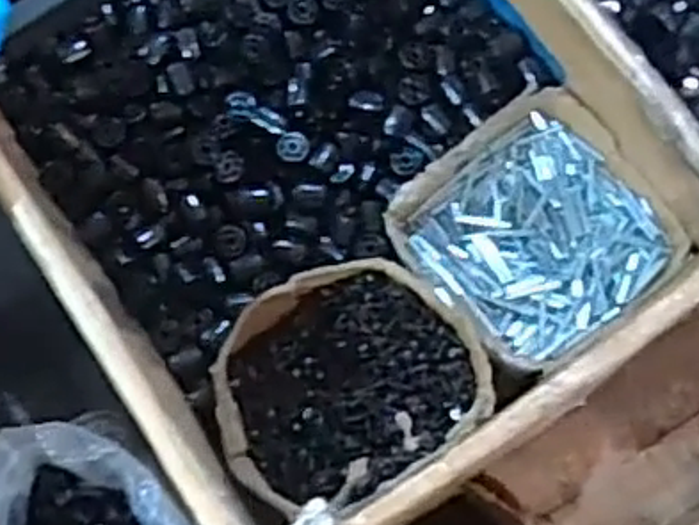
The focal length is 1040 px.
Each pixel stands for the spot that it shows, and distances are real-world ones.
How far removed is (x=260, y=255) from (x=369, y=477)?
6.41 inches

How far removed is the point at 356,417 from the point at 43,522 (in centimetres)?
20.2

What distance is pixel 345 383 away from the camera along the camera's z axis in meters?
0.688

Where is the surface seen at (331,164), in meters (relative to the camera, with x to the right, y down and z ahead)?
(-0.013, -0.069, 0.713)

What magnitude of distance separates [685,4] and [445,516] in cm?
38.9

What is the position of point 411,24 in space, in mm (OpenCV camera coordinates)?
(43, -167, 716)

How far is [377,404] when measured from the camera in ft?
2.232

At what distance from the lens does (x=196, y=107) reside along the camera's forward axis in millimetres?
714

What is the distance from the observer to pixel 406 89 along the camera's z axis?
2.356ft

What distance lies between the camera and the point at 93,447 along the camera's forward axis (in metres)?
0.573

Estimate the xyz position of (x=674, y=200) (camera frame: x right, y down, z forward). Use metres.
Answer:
(0.207, -0.042, 0.674)

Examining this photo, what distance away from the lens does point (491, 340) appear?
2.233ft

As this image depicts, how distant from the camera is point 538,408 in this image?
0.563 meters

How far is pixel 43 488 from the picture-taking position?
1.914ft

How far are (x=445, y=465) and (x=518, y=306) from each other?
0.561 feet

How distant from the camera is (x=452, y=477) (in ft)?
1.811
